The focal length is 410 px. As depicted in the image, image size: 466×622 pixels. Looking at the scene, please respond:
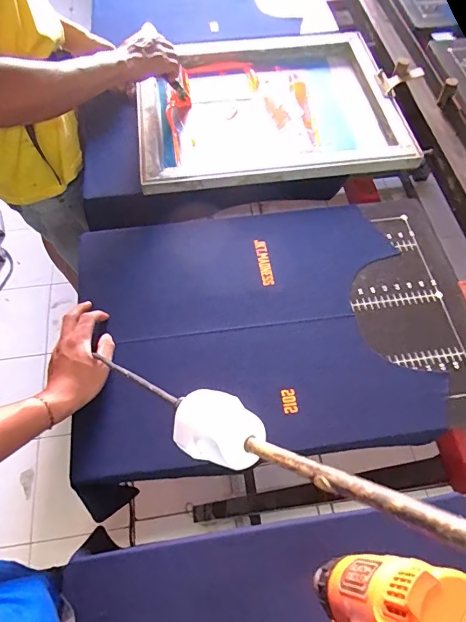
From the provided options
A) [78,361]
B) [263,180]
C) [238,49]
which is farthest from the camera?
[238,49]

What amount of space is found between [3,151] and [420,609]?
0.891 meters

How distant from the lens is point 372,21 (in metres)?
0.987

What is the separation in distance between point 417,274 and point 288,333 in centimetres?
24.3

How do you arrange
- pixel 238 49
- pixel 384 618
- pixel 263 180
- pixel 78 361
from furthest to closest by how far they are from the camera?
pixel 238 49 > pixel 263 180 > pixel 78 361 > pixel 384 618

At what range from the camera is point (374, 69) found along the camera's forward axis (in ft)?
2.900

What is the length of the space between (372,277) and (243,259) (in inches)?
8.35

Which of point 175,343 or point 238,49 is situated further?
point 238,49

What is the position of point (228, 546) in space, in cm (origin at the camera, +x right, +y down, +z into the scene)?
(-0.5, 28.0, 48.4)

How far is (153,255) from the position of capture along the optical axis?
687mm

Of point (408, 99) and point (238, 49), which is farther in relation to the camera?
point (238, 49)

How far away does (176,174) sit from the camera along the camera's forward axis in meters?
0.762

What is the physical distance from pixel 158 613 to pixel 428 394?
1.431ft

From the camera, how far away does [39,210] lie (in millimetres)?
886

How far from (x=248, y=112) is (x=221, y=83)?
0.350 ft

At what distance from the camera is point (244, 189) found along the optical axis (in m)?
0.774

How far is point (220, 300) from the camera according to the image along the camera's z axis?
632 millimetres

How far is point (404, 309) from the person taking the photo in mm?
635

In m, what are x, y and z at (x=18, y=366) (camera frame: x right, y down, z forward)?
(-0.863, 0.222, 1.633)

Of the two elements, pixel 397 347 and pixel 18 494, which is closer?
pixel 397 347

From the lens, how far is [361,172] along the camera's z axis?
756 mm

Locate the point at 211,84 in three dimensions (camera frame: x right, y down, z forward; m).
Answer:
(-0.046, -0.491, 0.883)

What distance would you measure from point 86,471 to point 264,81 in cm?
85.8
